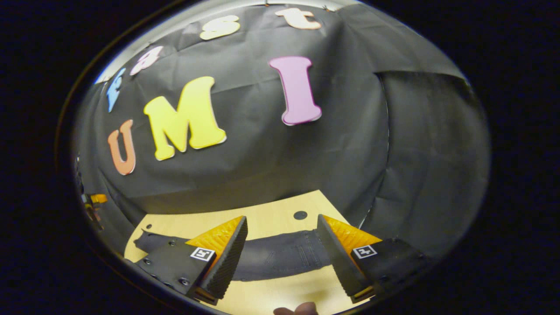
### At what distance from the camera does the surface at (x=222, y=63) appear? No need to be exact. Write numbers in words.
Sixteen inches.

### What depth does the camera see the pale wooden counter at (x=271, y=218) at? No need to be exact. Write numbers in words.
Twenty inches.

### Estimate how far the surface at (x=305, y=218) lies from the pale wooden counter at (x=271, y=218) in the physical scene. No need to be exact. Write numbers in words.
Five inches.

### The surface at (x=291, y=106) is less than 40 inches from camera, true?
Yes.

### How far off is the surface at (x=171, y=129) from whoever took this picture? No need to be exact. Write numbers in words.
Seventeen inches.

